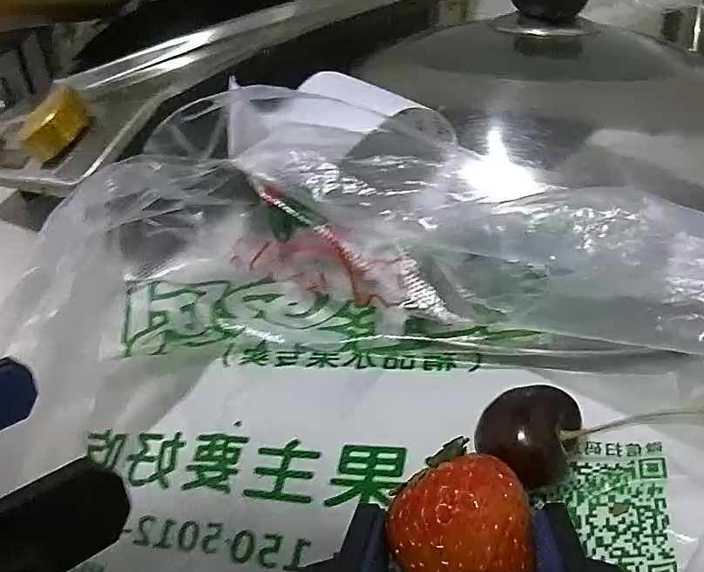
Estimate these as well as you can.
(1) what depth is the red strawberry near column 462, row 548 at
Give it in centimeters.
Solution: 9.7 centimeters
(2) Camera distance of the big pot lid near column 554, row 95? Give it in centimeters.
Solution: 20.8 centimeters
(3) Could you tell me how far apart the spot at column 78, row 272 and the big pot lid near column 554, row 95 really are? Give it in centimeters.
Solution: 19.1 centimeters
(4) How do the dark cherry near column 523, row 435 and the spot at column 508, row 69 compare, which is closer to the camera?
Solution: The dark cherry near column 523, row 435
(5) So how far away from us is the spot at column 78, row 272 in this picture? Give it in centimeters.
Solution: 14.6 centimeters
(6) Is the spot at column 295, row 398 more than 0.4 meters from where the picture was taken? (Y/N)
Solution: N
